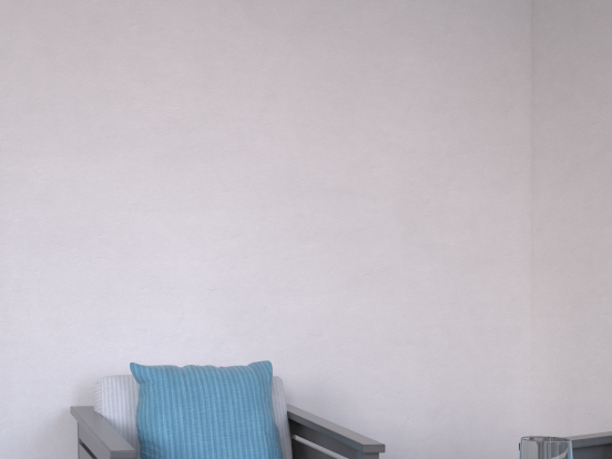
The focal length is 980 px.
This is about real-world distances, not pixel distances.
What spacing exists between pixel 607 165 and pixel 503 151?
0.48m

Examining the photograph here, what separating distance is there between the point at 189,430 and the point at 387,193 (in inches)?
55.2

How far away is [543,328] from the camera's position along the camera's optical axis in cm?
415

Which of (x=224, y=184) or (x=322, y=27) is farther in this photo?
(x=322, y=27)

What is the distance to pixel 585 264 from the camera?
396 cm

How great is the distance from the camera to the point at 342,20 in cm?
394

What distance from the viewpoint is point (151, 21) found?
141 inches

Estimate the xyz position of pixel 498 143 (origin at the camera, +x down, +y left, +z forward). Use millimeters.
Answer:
(-358, -805, 4229)

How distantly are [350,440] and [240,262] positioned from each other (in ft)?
3.28

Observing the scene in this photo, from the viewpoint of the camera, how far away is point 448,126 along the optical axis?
13.5 feet

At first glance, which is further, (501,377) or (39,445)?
(501,377)

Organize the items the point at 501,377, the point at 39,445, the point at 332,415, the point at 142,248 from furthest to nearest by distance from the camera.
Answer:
the point at 501,377, the point at 332,415, the point at 142,248, the point at 39,445

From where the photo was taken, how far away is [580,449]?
9.82 feet

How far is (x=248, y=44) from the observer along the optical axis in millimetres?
3756

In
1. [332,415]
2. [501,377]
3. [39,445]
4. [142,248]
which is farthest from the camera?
[501,377]

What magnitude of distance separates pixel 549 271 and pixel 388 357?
79 centimetres

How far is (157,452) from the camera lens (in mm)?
2983

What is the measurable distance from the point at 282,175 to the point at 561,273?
4.05ft

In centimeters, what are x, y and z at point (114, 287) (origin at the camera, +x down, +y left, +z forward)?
(21, 68, 344)

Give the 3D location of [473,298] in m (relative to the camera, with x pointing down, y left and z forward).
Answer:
(0.29, -0.69, 4.11)

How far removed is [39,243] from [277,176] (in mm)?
946

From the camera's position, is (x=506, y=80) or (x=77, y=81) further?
(x=506, y=80)

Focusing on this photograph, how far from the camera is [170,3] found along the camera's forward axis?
363 centimetres
